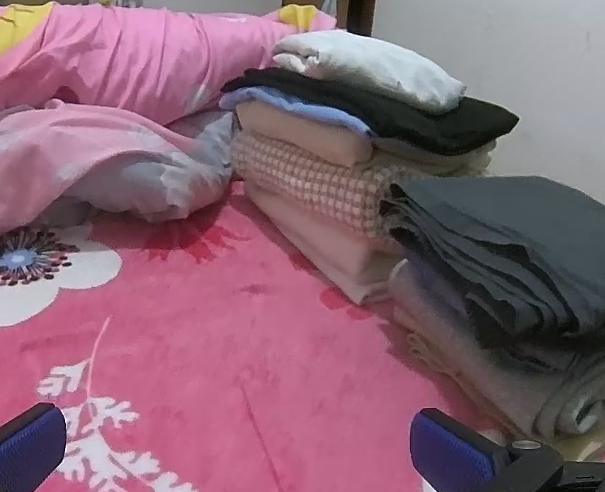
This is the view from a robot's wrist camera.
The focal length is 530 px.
Q1. Does the surface at 203,397 sit beyond the 100 cm mark from the camera?
A1. No.

Q2. How long would a straight line from the bed @ 165,359 to the surface at 470,35 be (centimetres)?
A2. Approx. 158.6 cm.

Q3. How far off is the surface at 411,161 from the surface at 203,397 (centimetres)?
A3. Approx. 30.5 cm.

Q4. distance from camera to the bed @ 165,359 (centimetres)?
A4. Approx. 43.3 cm.

Q5. What's the z-distance of the surface at 582,331 from the camera (centimetres)?
A5. Approx. 30.1 cm.

